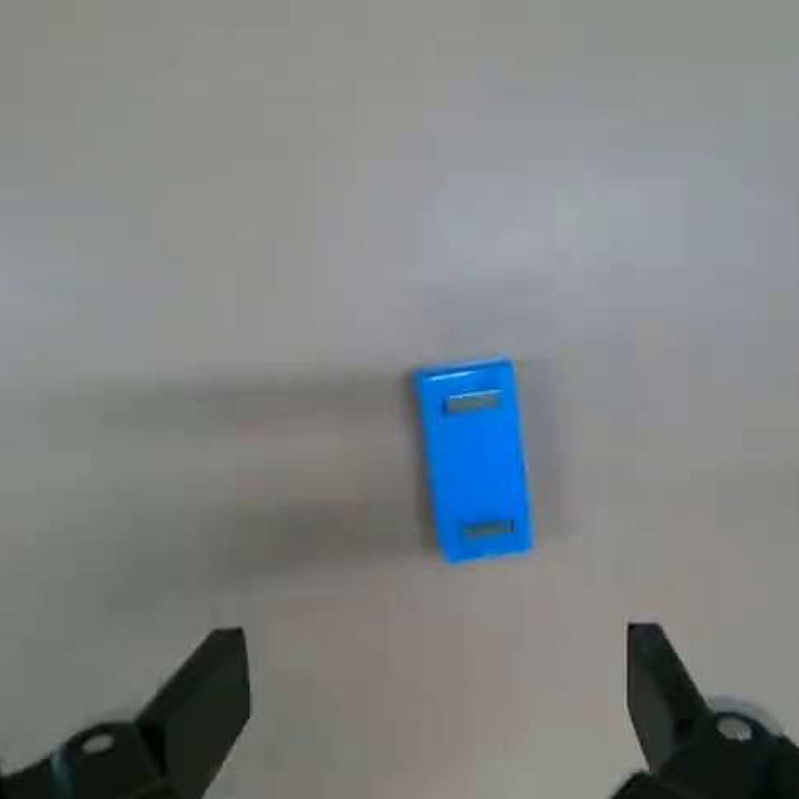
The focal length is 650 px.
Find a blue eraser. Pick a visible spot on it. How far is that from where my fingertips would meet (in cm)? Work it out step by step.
Where the fingertips would meet: at (443, 628), depth ≈ 15.6 cm
Blue eraser: at (475, 460), depth ≈ 36.3 cm
Ahead = object depth − fingertip depth = 36.3 − 15.6 = 20.7 cm
Right of the fingertips ≈ 0.7 cm
Down from the fingertips ≈ -2.2 cm
Straight-line distance = √(ahead² + right² + down²) = √(20.7² + 0.7² + (-2.2)²) = 20.8 cm
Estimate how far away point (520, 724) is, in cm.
41.9
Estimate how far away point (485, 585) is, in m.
0.404
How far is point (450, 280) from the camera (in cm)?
37.5
